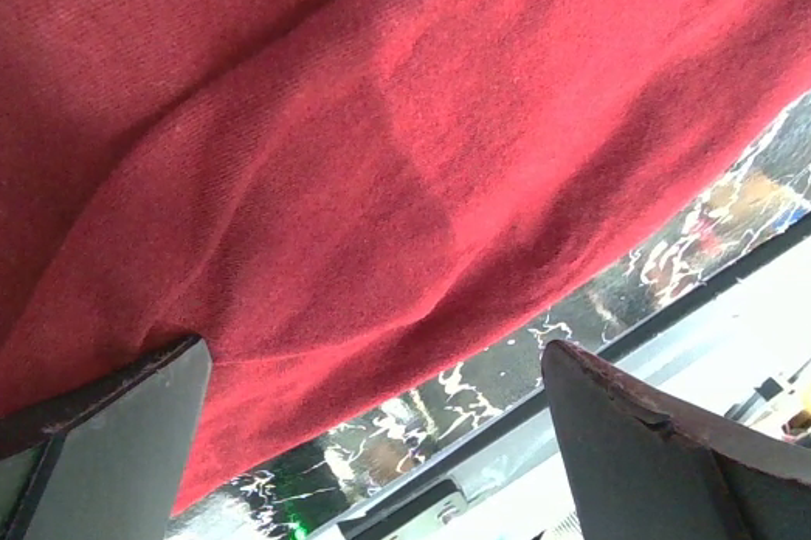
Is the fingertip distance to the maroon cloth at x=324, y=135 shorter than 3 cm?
No

